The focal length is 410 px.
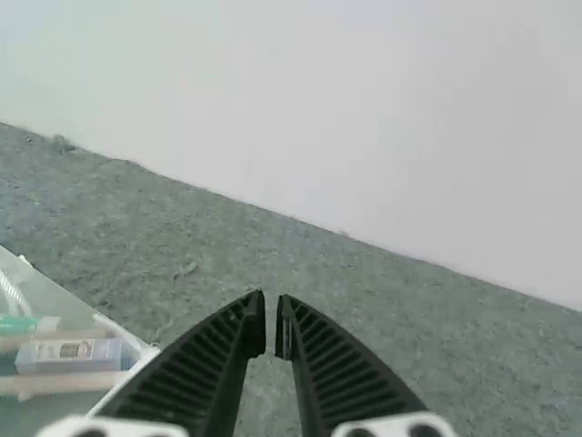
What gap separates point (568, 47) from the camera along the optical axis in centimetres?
36.3

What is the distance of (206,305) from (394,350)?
16.5 centimetres

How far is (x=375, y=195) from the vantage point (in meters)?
0.480

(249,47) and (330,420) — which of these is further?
(249,47)

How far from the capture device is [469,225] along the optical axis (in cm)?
46.5

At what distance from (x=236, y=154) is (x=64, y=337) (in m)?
0.282

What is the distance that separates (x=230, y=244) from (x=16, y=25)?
0.388 metres

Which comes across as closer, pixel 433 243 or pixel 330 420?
pixel 330 420

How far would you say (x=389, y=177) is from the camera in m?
0.465

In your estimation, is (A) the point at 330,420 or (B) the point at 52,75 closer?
(A) the point at 330,420

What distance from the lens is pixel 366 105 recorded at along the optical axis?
437 mm

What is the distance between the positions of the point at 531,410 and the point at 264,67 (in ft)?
1.345

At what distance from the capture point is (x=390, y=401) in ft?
0.267

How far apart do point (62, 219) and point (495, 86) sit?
448mm

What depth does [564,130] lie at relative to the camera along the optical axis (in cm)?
39.3

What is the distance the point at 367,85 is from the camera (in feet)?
1.404

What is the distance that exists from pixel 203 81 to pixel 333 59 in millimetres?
155

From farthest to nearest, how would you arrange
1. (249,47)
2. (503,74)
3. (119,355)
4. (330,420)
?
(249,47) > (503,74) > (119,355) > (330,420)

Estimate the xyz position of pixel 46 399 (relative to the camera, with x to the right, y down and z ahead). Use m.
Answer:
(-0.158, 0.112, 0.256)

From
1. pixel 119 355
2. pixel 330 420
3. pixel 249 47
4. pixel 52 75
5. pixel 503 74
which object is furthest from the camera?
pixel 52 75

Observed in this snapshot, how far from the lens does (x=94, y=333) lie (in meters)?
0.302

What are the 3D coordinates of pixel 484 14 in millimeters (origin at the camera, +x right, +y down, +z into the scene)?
(166, -184, 370)

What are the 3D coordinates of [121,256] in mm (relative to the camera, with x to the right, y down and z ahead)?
(-169, 35, 389)
